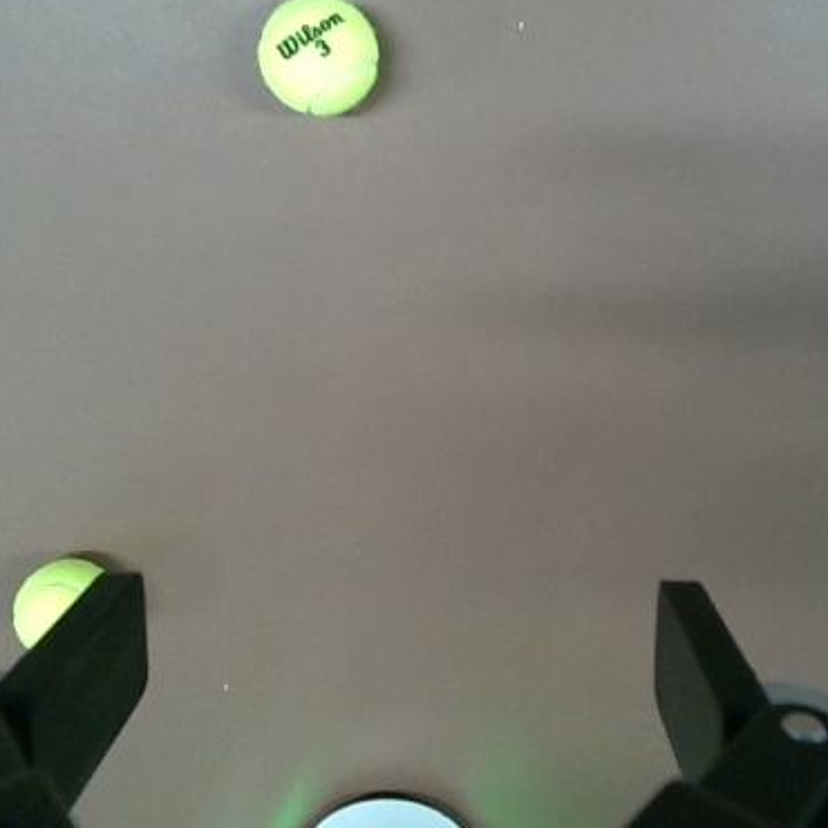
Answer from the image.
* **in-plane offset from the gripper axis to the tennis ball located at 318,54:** 6.6 cm to the left; 17.0 cm up
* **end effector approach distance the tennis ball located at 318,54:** 33.0 cm
